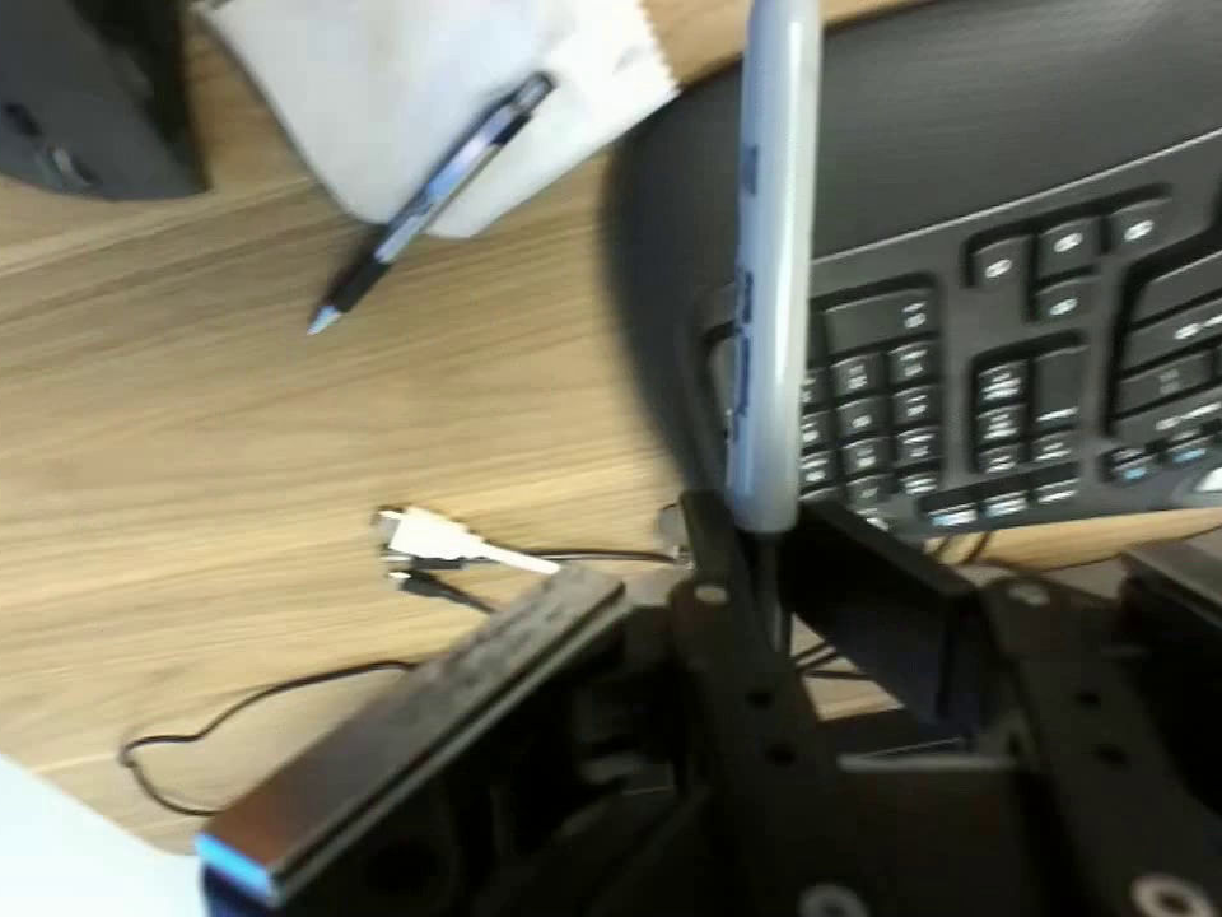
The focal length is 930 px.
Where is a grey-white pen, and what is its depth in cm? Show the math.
Pixel: (756, 456)
Endpoints: (737, 264), (809, 268)
Size in pixels = √((809 − 737)² + (268 − 264)²) = 72 px
Real size ≈ 1.1 cm
Distance from the camera = focal length × real size / size in pixels = 930 × 1.1 / 72 = 14.2 cm
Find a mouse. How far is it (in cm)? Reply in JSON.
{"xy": [43, 80], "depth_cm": 22.0}
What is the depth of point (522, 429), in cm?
37.0
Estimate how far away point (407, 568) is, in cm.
42.5
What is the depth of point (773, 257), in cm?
14.6
